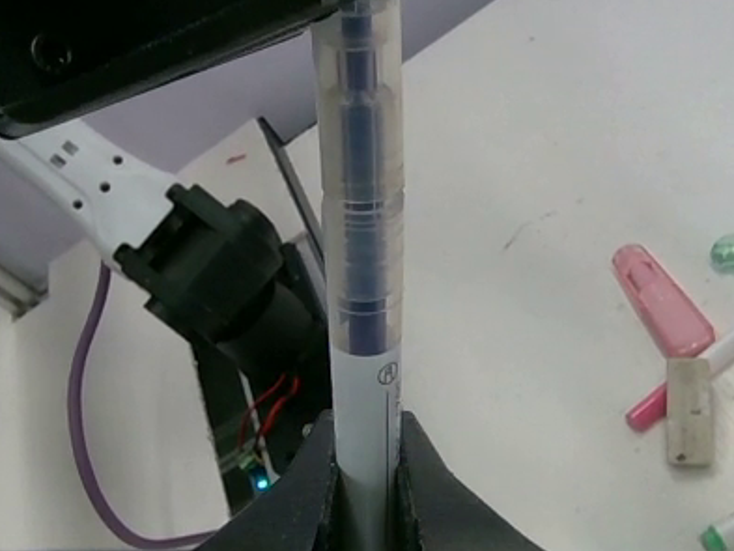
[request] If you measured straight from the spot at x=434, y=389 to the spot at x=157, y=467 with a ruler, what would you get? A rough figure will do.
[reply] 22 centimeters
[request] What distance separates the spot at x=705, y=182 from the spot at x=660, y=381? A rough figure will do.
[reply] 14 centimeters
[request] In three-dimensional space, how far apart are the spot at x=520, y=359 and the spot at x=107, y=232? A rough figure will do.
[reply] 25 centimeters
[request] Estimate depth: the spot at x=434, y=389. A rough figure will do.
[reply] 46 centimeters
[request] The spot at x=660, y=381 vs the spot at x=705, y=182, which is nearer the lens?
[reply] the spot at x=660, y=381
[request] From where the camera stands, is the spot at x=157, y=467 or the spot at x=107, y=232 closer?
[reply] the spot at x=107, y=232
[request] Depth estimate for the spot at x=520, y=359, please. A rough figure will do.
[reply] 44 centimeters
[request] For this image, determine the depth of the spot at x=538, y=380. A rough figure will do.
[reply] 43 centimeters
